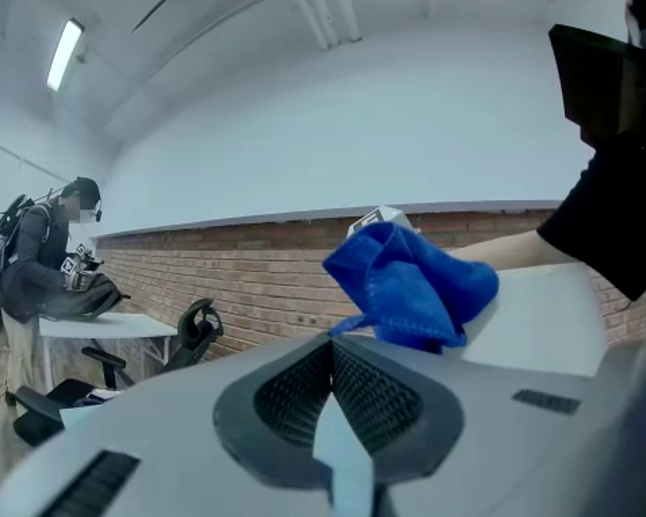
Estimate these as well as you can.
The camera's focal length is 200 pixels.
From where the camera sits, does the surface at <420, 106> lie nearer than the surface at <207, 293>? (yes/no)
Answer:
Yes.
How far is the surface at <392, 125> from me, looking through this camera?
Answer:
Around 79.5 centimeters.
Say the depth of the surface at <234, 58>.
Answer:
Around 134.2 centimeters.
